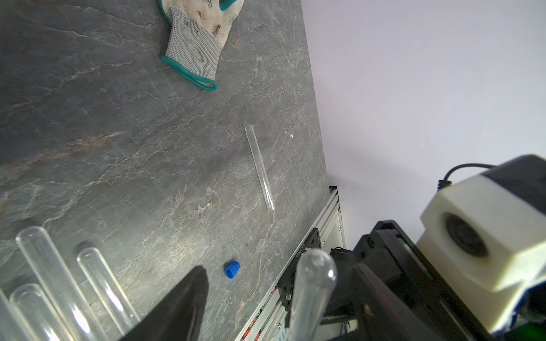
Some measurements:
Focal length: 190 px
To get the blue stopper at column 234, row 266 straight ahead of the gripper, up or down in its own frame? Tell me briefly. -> Move the gripper down.
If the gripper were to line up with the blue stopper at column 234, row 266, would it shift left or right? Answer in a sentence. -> The blue stopper at column 234, row 266 is positioned to the gripper's left.
